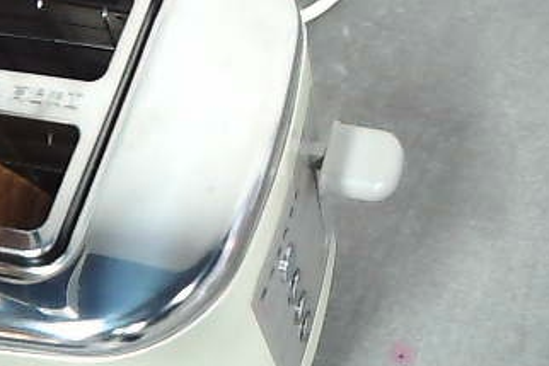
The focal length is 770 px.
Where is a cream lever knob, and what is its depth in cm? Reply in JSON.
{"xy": [362, 160], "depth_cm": 27.2}
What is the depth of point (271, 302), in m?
0.26
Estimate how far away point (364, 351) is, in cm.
38.2
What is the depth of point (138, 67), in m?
0.24
